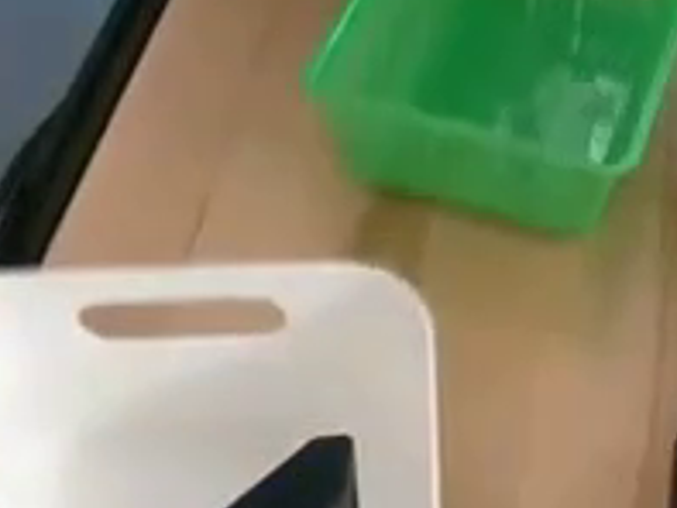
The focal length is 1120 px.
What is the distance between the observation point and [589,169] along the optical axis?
1.144 ft

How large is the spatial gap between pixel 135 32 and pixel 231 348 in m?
0.193

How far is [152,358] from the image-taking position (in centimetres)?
33.4

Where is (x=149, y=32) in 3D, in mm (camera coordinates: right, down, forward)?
(-77, -92, 471)

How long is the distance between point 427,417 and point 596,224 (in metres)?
0.122

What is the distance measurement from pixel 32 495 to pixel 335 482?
280mm

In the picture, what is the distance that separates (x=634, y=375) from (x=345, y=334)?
0.107 metres

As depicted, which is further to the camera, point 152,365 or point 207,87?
point 207,87

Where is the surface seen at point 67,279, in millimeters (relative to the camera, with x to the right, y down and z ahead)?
(-74, 7, 311)

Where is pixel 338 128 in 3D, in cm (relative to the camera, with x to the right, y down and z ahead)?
(0.1, -4.3, 38.9)

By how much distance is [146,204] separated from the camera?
1.369ft

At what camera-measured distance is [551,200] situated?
0.372 meters

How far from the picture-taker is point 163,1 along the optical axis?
48.1 cm

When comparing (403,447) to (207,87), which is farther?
(207,87)

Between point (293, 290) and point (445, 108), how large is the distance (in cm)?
15.1

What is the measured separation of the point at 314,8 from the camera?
18.54 inches

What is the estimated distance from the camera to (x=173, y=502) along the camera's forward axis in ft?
1.136

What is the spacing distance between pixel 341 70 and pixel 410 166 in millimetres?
41

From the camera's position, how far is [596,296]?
37.7cm

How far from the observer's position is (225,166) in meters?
0.424
